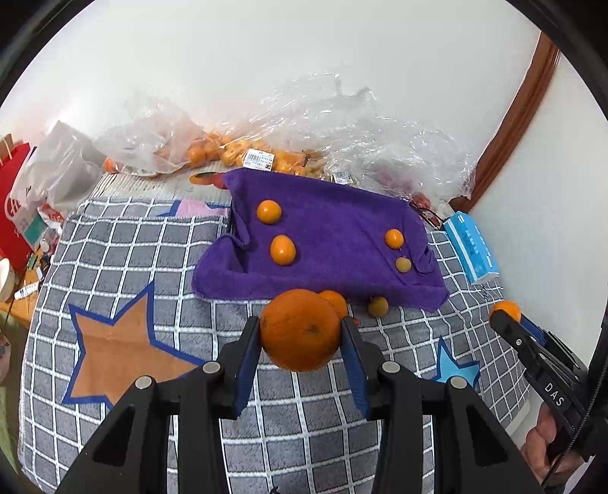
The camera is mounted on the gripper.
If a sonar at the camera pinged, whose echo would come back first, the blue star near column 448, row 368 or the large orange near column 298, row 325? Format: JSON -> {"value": "the large orange"}
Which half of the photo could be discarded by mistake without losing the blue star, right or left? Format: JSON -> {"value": "left"}
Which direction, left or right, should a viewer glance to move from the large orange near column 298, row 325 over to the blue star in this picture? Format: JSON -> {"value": "right"}
